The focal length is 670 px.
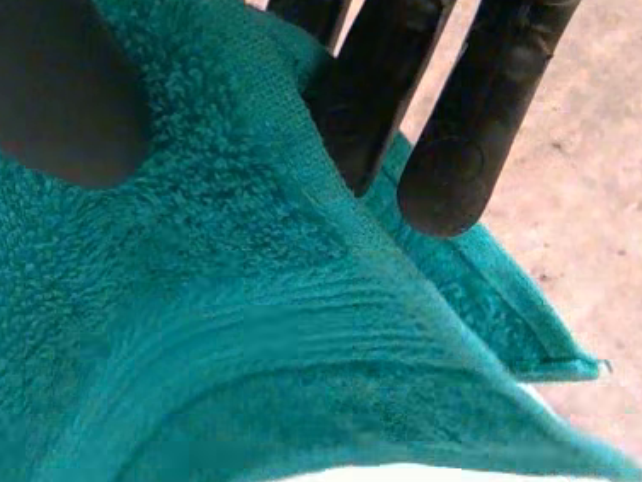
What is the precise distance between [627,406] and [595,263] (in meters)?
0.124

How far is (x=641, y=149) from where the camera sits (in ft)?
1.919

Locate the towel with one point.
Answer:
(109, 378)

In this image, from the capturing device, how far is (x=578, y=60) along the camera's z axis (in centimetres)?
60.3

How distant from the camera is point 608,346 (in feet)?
2.009

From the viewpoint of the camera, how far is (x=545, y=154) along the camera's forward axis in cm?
62.5

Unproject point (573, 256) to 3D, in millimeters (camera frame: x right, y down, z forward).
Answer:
(219, 13, 621)

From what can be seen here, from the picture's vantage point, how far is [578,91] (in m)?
0.605

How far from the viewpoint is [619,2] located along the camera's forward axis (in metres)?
0.582

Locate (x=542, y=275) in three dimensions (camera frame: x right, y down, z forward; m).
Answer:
(0.197, 0.030, 0.635)

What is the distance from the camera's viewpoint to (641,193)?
0.588m

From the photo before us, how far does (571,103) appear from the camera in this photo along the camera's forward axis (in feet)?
1.996
